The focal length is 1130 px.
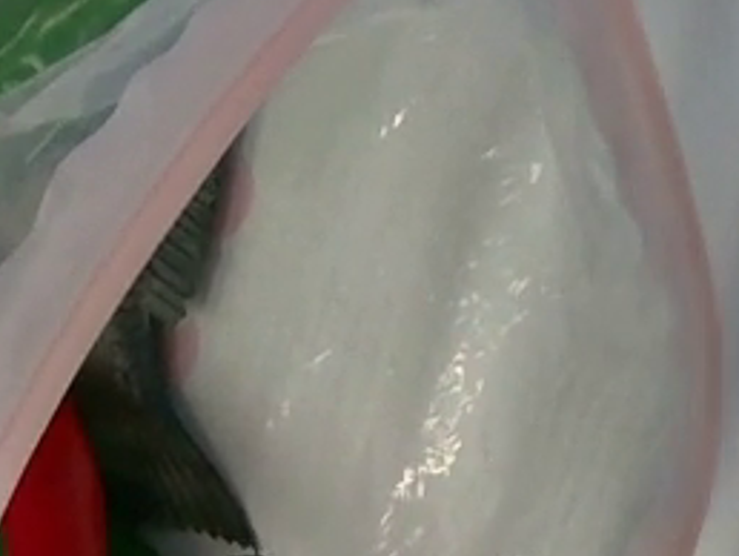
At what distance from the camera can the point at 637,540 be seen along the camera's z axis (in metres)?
0.21

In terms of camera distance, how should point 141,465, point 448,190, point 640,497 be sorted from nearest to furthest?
1. point 640,497
2. point 448,190
3. point 141,465

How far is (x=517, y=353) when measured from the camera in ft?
0.75

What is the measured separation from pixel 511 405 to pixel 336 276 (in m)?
0.05

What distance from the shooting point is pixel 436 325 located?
0.24m

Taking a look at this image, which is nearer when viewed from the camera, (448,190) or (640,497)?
(640,497)

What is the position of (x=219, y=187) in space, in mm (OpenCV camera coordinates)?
(-35, -21, 270)

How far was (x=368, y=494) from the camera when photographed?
0.25 m

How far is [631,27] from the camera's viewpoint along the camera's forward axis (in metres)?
0.22

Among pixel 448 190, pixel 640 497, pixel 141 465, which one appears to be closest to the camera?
pixel 640 497

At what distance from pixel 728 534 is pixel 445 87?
0.11 meters

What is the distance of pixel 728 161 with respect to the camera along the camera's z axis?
20.9 centimetres

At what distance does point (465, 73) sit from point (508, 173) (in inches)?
0.91

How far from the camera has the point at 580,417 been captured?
222 mm

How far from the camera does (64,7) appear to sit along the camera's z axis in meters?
0.24

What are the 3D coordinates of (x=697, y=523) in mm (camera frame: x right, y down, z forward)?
(63, 47, 210)

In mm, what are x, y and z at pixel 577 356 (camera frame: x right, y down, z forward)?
(41, 16, 223)

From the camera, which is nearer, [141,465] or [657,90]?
[657,90]

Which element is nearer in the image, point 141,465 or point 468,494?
point 468,494

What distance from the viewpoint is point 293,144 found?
10.20 inches

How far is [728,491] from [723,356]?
25 millimetres

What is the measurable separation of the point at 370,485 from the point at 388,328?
3.5 cm

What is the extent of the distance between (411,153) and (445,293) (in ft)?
0.10
